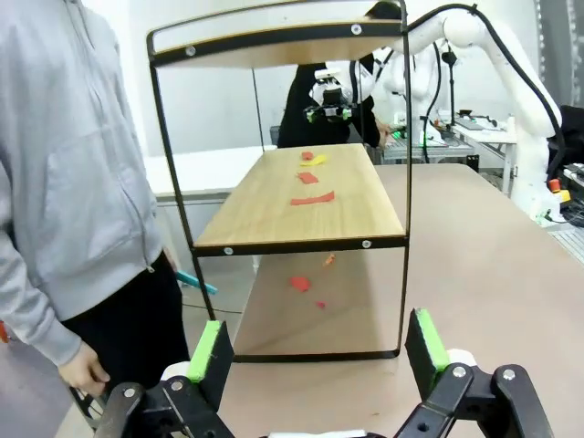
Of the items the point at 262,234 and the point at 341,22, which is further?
the point at 262,234

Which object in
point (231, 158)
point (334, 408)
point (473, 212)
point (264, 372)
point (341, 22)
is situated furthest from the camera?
point (231, 158)

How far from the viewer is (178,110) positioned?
6.668 ft

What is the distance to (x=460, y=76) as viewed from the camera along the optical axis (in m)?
2.87

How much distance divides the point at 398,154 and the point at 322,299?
5.154 feet

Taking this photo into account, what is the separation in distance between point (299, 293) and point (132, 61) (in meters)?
1.75

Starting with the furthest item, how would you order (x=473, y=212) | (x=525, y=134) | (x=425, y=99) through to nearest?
1. (x=425, y=99)
2. (x=525, y=134)
3. (x=473, y=212)

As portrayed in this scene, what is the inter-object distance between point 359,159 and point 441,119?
2084 mm

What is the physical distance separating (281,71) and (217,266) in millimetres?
2004

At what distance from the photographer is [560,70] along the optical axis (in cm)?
233.0

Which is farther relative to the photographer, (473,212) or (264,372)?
(473,212)

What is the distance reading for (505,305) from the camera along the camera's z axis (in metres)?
0.40

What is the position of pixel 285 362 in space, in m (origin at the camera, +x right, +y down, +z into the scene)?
(-0.016, 0.149, 0.368)

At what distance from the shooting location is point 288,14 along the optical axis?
8.840 ft

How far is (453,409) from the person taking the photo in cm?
7.6

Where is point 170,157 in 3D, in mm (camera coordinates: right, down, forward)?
(-116, -71, 277)

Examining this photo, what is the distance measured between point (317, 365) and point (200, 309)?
4.803ft

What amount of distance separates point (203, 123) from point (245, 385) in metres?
2.42

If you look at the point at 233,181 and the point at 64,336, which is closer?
the point at 64,336

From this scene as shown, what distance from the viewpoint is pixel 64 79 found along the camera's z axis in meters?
0.34

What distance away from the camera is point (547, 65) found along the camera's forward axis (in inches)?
94.20

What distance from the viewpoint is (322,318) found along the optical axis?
43.4 cm

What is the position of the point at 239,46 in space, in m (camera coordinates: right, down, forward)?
(-0.045, -0.144, 0.219)
